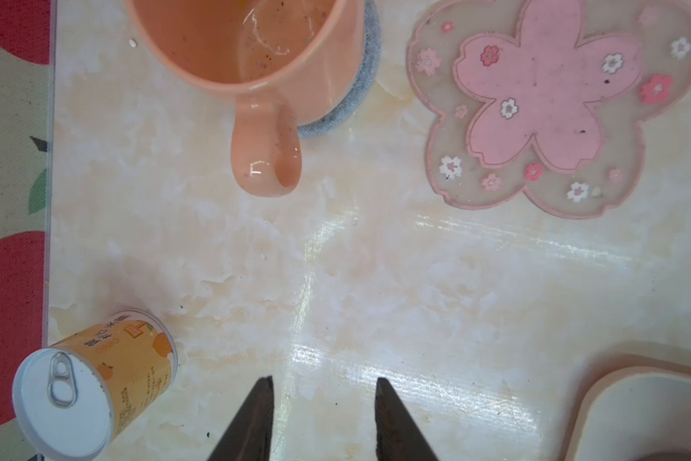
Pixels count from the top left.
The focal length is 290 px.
Query: Could you tell me the width of the small orange can at column 88, row 383, in cm? Just the number.
Result: 7
Query: Work out how far the blue-grey coaster at column 356, row 99 is from the camera's viewpoint. In cm, please. Just the number.
Result: 19
